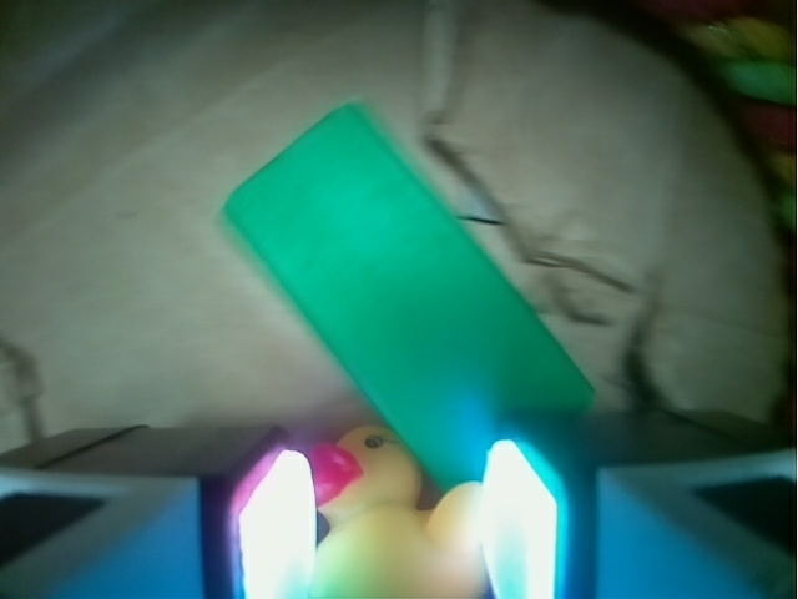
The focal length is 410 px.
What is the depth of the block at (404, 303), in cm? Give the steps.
Physical size: about 2.7 cm
Endpoints: (335, 359), (477, 245)
Apparent size = sqrt((477 - 335)^2 + (359 - 245)^2) = 182 px
Depth = focal length * physical size / apparent size = 410 * 2.7 / 182 = 6.1 cm
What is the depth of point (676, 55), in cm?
7.5
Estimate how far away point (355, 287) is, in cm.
6.2
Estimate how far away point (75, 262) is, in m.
0.08
